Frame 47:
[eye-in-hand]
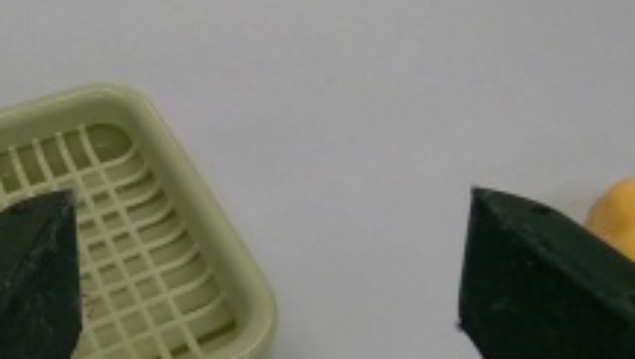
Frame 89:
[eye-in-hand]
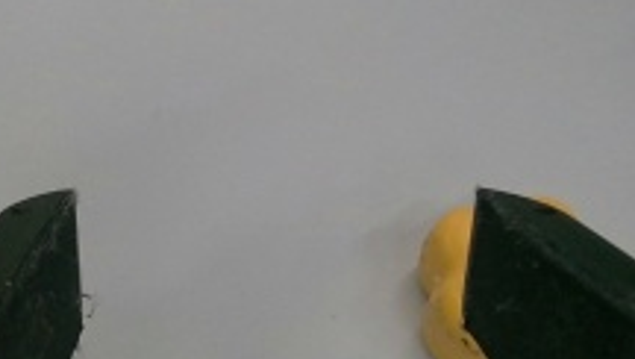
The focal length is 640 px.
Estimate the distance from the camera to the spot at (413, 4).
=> About 33.4 cm.
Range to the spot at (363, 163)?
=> About 26.3 cm.
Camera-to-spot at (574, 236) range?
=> About 9.2 cm.
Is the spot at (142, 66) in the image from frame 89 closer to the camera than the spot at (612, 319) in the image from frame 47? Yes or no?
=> No.
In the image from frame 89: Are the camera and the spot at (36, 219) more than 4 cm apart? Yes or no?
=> Yes.
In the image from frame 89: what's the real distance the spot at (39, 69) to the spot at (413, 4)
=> About 18.5 cm.
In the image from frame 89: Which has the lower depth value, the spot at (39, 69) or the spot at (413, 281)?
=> The spot at (413, 281).
